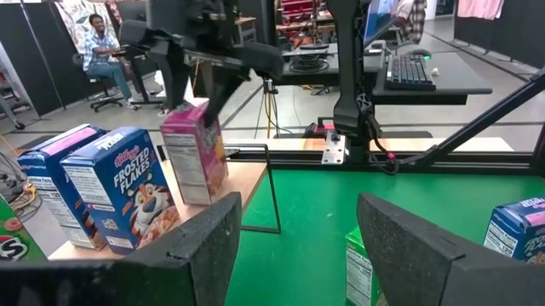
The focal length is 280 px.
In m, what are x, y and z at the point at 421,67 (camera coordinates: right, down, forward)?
(0.563, -0.339, 1.055)

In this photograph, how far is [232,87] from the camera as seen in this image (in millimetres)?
323

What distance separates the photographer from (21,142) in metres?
3.449

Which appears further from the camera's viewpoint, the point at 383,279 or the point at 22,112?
the point at 22,112

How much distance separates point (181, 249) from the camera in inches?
2.45

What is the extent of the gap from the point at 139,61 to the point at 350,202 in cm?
444.7

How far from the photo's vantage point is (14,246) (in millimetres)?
226

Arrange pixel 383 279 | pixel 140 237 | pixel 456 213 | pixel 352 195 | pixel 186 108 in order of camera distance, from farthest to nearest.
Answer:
pixel 352 195 → pixel 456 213 → pixel 186 108 → pixel 140 237 → pixel 383 279

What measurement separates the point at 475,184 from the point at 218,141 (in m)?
0.523

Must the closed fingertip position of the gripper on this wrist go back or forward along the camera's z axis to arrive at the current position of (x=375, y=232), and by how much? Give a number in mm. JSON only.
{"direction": "back", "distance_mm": 19}

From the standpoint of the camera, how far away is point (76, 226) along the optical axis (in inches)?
11.53

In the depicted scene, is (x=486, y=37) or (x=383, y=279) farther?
(x=486, y=37)

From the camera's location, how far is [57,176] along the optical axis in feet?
0.869

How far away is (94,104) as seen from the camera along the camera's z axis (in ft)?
14.580

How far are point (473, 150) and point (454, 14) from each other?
6.231 meters

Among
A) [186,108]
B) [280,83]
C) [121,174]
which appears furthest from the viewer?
[280,83]

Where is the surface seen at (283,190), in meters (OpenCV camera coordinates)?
(0.020, 0.079, 0.616)

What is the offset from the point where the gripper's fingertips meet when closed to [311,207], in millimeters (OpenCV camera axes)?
(63, 86, 446)

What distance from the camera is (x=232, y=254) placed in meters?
0.092

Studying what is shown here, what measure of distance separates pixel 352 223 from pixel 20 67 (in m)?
5.426

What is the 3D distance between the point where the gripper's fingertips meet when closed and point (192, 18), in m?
0.215

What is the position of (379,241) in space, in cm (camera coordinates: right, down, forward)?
(3.3, 2.8, 8.8)

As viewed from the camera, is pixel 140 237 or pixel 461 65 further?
pixel 461 65

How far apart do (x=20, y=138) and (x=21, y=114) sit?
1.125 metres

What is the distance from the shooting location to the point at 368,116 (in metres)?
0.589

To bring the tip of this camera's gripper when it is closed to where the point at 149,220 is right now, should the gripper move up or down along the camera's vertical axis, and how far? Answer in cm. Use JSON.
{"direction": "down", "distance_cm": 5.2}

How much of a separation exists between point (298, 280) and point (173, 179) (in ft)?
0.811
